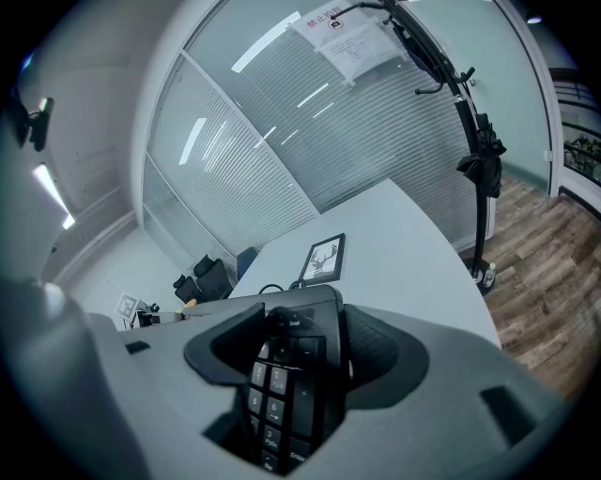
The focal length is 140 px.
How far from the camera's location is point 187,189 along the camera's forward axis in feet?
3.615

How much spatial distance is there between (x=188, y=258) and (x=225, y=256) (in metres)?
1.137

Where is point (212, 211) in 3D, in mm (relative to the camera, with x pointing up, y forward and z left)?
(211, 1160, 801)

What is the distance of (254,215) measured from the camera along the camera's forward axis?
1046mm

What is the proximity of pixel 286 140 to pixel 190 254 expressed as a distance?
222.6cm

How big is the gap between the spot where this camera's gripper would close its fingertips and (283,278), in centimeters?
46.0

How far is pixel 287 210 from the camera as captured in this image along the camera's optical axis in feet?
3.086

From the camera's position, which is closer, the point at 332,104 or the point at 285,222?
the point at 332,104

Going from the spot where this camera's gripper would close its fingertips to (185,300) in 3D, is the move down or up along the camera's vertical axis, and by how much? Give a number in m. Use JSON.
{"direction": "down", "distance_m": 1.258}

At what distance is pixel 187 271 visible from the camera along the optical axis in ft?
8.006

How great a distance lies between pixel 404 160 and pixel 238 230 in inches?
50.38

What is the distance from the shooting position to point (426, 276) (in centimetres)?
20.9

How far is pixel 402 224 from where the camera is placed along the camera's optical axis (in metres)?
0.352

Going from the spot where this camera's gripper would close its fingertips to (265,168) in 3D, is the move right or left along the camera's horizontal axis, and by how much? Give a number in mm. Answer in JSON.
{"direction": "left", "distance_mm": 211}

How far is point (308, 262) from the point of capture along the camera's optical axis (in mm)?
506

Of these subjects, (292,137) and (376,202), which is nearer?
(376,202)

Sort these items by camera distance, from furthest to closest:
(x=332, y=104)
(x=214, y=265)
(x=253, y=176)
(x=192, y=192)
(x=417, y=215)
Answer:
(x=214, y=265) > (x=192, y=192) > (x=253, y=176) > (x=332, y=104) > (x=417, y=215)

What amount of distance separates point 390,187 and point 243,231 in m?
1.105

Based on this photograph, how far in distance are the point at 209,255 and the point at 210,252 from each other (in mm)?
84

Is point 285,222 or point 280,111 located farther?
point 285,222

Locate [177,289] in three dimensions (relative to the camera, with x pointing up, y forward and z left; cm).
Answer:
(-111.0, 222.2, 250.5)

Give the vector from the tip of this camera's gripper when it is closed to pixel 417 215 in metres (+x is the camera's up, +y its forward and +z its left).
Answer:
(0.108, 0.227, -0.337)

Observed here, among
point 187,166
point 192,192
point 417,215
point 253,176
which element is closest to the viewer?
point 417,215

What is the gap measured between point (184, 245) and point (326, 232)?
2.211 meters

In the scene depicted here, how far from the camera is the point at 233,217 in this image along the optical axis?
112.6 cm

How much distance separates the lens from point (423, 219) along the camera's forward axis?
12.01 inches

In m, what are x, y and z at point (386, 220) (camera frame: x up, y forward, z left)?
(0.044, 0.412, -0.274)
